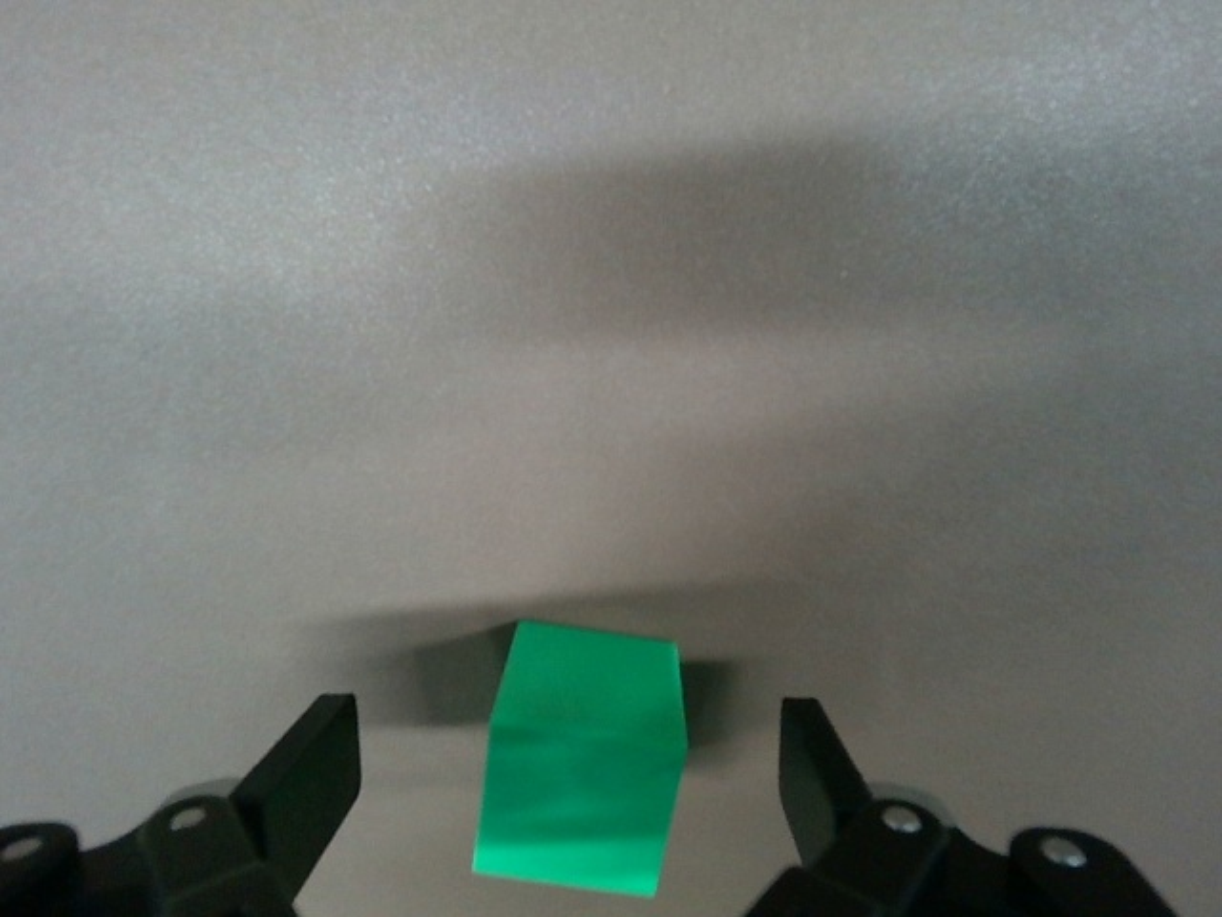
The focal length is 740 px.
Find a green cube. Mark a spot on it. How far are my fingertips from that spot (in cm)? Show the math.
Where the fingertips would meet: pixel (570, 746), depth ≈ 16.4 cm
Green cube: pixel (583, 780), depth ≈ 12.8 cm
Forward = object depth - fingertip depth = 12.8 - 16.4 = -3.6 cm
Right of the fingertips ≈ 0.5 cm
Down from the fingertips ≈ -0.8 cm
Straight-line distance = sqrt(forward^2 + right^2 + down^2) = sqrt((-3.6)^2 + 0.5^2 + (-0.8)^2) = 3.7 cm
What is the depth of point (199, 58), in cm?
12.4
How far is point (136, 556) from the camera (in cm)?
15.1
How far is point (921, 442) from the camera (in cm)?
13.8
